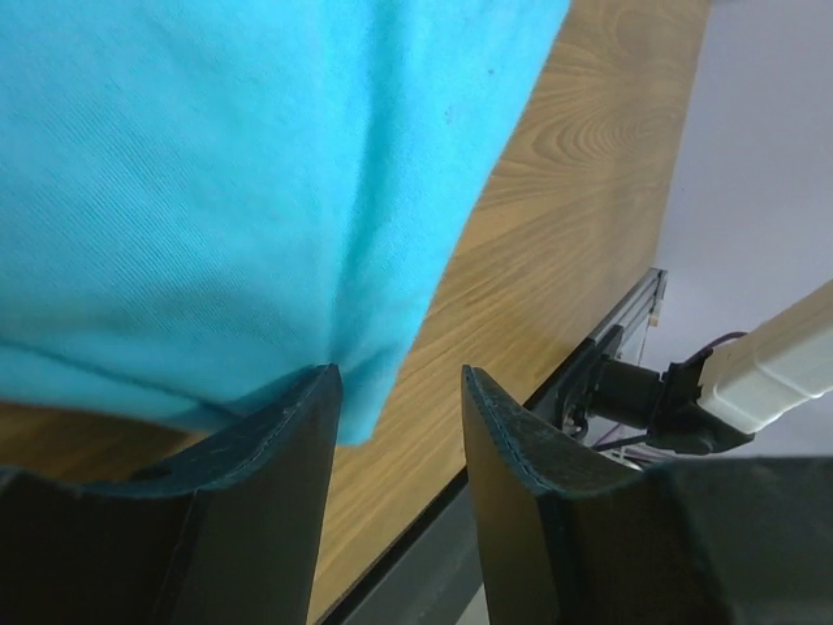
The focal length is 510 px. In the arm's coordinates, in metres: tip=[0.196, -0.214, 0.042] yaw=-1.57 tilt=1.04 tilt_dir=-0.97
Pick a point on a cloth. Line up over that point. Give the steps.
Cloth: at (241, 182)
Where the gripper would land: (351, 358)
Offset right in the picture ≈ -0.035 m
Offset up in the picture ≈ 0.057 m
Picture right, in the arm's axes = (cos(yaw), sin(yaw)) = (cos(-1.57), sin(-1.57)) = (0.001, -1.000)
Picture up, in the arm's axes = (-sin(yaw), cos(yaw)) = (1.000, 0.001)
Move = offset right × picture right + offset up × picture up = -0.035 × (0.001, -1.000) + 0.057 × (1.000, 0.001) = (0.057, 0.035) m
Goal = tip + move = (0.196, -0.214) + (0.057, 0.035) = (0.253, -0.179) m
Distance to move = √(0.057² + 0.035²) = 0.067 m
Lined up before moving (within 0.02 m)? 0.067 ≥ 0.02, so no
